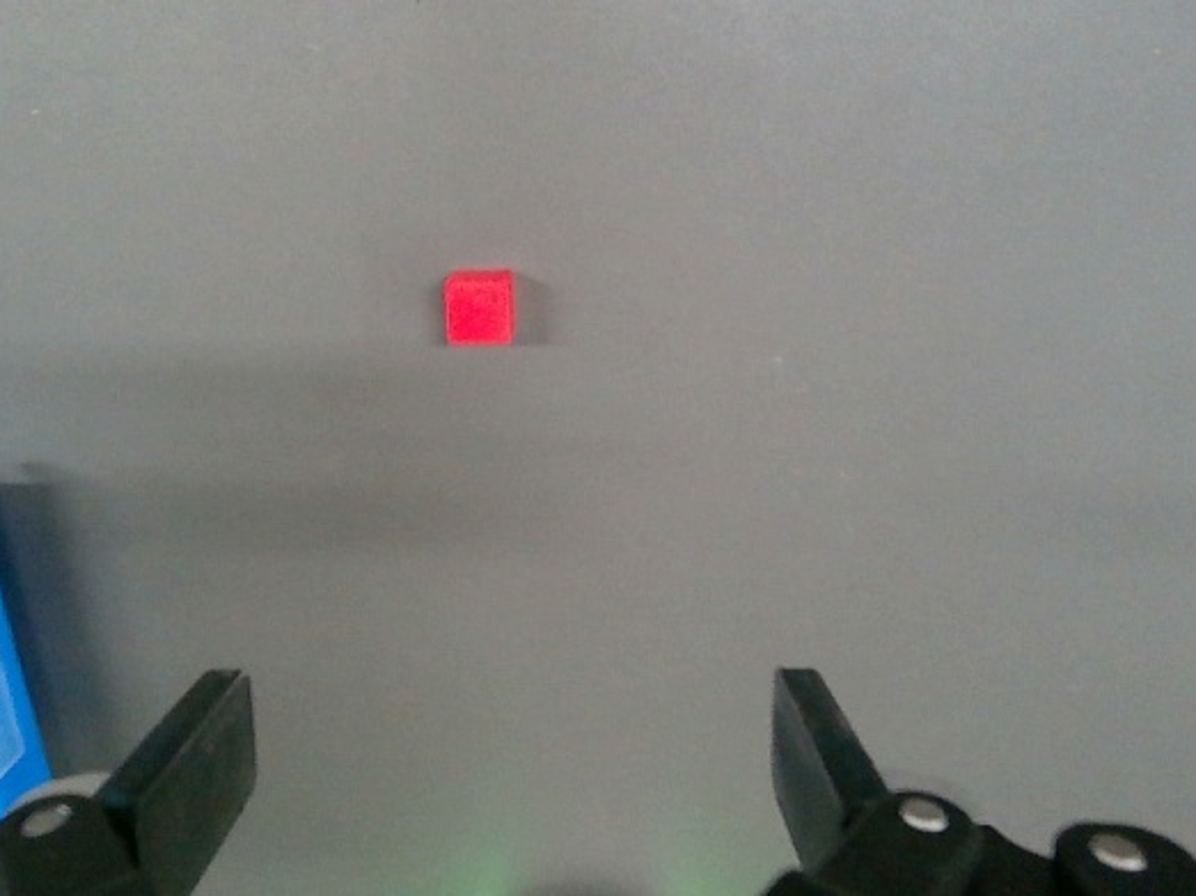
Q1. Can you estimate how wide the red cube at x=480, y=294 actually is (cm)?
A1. 4

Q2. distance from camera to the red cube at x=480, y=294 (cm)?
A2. 49

